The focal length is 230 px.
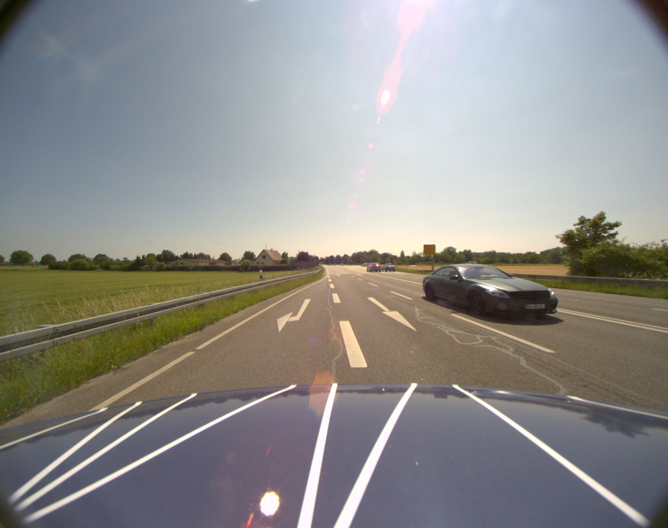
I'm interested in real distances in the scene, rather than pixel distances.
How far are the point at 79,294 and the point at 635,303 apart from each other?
36.5m

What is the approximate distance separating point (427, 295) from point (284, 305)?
596 cm

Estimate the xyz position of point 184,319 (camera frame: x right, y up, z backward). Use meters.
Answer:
(-3.90, -1.36, -6.07)

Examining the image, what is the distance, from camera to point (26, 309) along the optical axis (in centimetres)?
1410

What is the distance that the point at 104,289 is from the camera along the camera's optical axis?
2337 cm

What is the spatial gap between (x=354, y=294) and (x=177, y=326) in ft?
27.7

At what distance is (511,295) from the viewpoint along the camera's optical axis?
712 cm

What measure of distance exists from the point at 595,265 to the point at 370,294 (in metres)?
16.2

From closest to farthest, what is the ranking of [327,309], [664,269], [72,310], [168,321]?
1. [168,321]
2. [327,309]
3. [72,310]
4. [664,269]

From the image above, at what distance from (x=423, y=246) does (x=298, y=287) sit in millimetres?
31563

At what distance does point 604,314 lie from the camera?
701 cm

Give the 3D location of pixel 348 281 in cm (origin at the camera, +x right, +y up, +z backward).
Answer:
(121, -135, -2183)

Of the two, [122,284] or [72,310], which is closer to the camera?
[72,310]

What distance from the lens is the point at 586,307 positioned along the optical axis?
27.2 feet

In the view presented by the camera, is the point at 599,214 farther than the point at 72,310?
Yes

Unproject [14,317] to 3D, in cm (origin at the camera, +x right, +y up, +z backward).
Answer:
(-1561, -246, -1141)

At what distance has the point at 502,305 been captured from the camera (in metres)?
6.92

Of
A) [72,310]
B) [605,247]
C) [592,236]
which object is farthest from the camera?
[592,236]

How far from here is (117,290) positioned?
904 inches

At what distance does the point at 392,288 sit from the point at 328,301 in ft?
18.9

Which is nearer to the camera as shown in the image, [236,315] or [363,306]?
[236,315]

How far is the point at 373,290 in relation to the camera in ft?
45.5

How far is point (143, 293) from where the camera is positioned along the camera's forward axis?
68.4 feet
